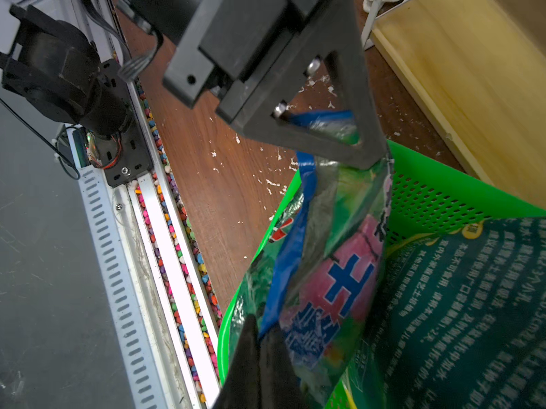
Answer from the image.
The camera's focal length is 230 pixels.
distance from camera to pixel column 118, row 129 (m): 0.33
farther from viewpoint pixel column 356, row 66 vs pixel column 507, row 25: pixel column 507, row 25
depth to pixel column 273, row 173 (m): 0.32
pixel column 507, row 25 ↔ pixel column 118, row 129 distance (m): 0.53
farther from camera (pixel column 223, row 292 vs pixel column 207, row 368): pixel column 223, row 292
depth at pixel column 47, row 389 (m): 0.29
